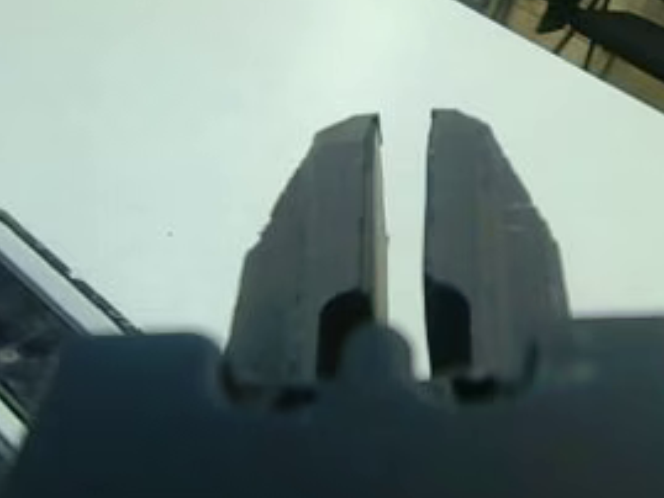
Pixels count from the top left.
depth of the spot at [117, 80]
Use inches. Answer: 14.8
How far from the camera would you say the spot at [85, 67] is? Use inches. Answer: 14.8
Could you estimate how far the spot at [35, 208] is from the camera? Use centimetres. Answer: 28.3
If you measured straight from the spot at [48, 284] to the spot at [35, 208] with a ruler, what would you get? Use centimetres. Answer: 7.2
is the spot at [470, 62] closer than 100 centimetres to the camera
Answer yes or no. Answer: Yes.
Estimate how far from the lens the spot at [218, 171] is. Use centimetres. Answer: 33.7
